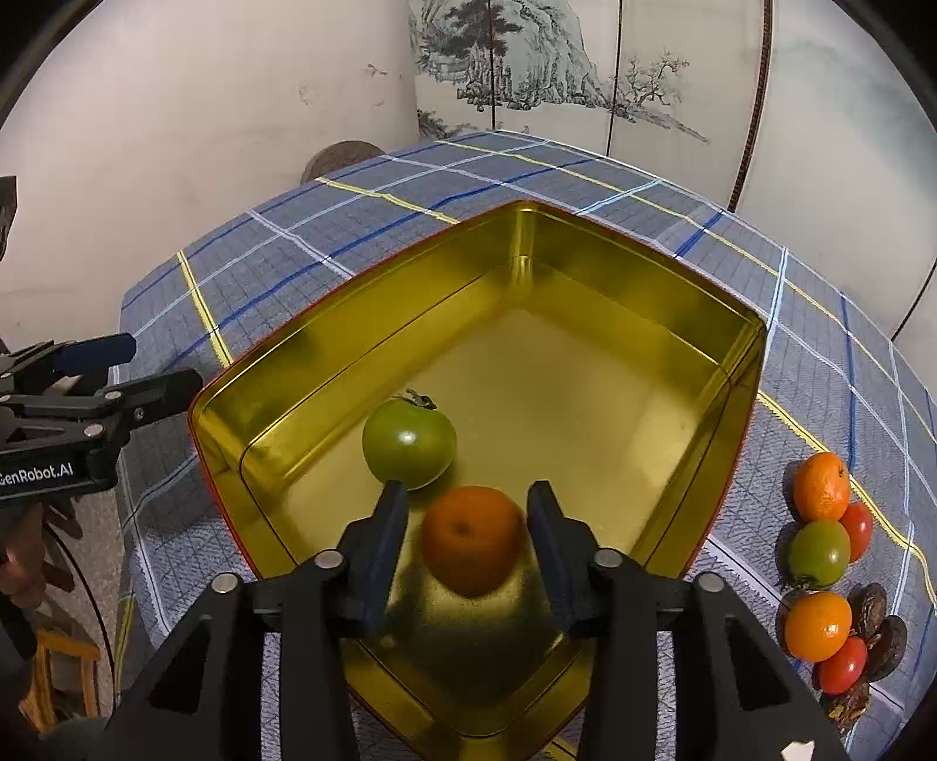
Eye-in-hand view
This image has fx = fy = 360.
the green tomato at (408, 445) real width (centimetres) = 4
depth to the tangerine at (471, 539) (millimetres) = 94
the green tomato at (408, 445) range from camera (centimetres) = 13
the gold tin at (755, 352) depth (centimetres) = 14
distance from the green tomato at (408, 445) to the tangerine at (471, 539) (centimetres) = 5
